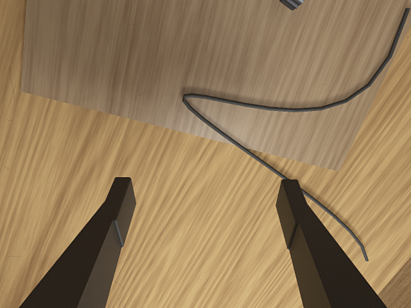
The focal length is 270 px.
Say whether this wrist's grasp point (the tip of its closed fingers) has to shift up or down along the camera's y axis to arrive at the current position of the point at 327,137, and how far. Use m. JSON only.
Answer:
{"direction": "up", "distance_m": 0.034}

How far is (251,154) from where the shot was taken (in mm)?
235

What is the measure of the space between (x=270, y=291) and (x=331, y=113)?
0.205m

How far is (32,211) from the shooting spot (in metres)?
0.239

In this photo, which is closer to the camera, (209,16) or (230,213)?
(209,16)

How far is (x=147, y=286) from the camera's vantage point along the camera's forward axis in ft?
0.922

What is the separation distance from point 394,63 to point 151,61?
20.1 centimetres

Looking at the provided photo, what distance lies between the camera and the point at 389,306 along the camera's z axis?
1.352 metres

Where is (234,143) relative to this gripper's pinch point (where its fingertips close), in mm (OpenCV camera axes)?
(25, -28, 95)

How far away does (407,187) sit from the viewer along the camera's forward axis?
269 millimetres

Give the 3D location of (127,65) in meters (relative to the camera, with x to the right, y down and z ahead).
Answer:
(-0.059, -0.067, 0.203)

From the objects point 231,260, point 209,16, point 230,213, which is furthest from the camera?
point 231,260

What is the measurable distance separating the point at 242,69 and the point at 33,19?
0.154 m

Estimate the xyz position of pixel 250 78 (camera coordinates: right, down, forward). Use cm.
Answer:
(3.6, -6.1, 21.5)

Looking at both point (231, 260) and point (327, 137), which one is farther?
point (231, 260)

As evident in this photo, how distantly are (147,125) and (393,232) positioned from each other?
0.924 feet

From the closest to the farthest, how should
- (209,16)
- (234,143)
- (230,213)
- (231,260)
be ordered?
(209,16)
(234,143)
(230,213)
(231,260)

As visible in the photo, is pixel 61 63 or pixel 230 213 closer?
pixel 61 63

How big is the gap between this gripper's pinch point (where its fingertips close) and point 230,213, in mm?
133

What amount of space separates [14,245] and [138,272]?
11.8 centimetres

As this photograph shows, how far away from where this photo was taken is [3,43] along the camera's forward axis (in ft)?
0.629

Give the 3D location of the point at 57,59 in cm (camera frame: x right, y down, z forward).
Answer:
(-10.9, -6.9, 19.7)

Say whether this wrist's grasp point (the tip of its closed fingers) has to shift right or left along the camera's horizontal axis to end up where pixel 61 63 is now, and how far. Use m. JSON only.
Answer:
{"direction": "left", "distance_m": 0.107}

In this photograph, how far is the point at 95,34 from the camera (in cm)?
19.4

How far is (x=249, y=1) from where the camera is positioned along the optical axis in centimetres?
19.6

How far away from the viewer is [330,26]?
0.208m

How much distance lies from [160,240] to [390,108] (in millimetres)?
244
